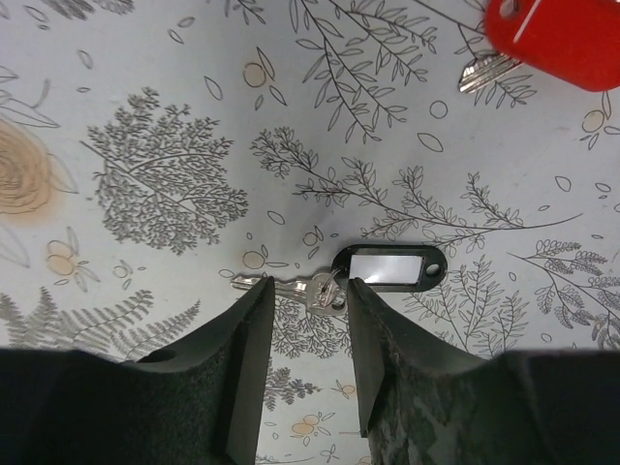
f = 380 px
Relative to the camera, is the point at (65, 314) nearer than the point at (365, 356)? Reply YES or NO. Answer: NO.
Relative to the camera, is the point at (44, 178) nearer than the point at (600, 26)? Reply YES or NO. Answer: NO.
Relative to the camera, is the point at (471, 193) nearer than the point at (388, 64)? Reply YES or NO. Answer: NO.
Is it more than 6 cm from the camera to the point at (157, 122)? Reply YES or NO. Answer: YES.
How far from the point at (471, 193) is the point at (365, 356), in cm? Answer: 7.9 cm.
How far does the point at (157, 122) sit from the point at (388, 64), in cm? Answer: 7.9 cm.
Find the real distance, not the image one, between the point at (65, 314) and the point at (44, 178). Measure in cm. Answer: 6.8 cm.
